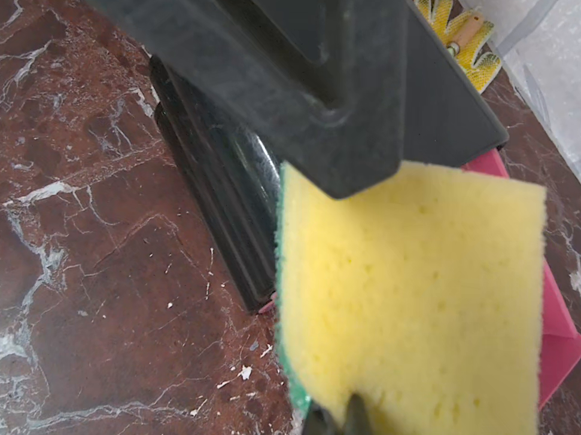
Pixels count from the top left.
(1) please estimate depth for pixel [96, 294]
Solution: roughly 35.0 cm
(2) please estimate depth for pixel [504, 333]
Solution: roughly 10.4 cm
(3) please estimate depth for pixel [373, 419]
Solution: roughly 9.6 cm
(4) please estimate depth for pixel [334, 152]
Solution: roughly 7.4 cm
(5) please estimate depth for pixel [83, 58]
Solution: roughly 42.3 cm
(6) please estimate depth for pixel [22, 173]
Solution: roughly 37.3 cm
